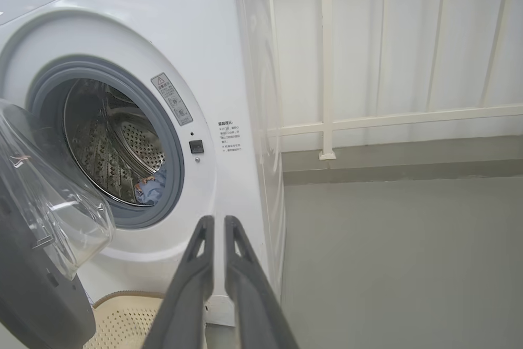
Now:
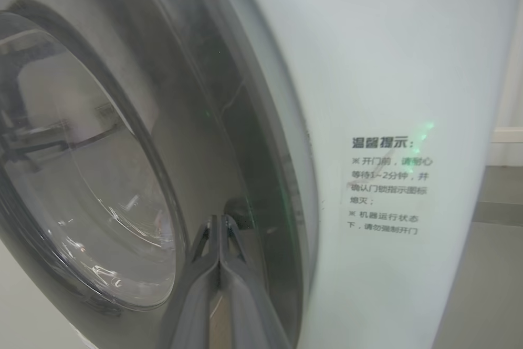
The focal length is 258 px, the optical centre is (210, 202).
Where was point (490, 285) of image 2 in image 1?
[334, 219]
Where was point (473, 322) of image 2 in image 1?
[322, 239]
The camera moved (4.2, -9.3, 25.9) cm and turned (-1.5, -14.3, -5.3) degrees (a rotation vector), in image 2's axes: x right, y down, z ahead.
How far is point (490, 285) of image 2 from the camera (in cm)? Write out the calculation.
In image 1: (334, 219)
Lens distortion: too large to triangulate
Estimated depth ≈ 53.7 cm
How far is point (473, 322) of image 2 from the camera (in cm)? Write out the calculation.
In image 1: (322, 239)
Lens distortion: too large to triangulate
Estimated depth ≈ 47.9 cm
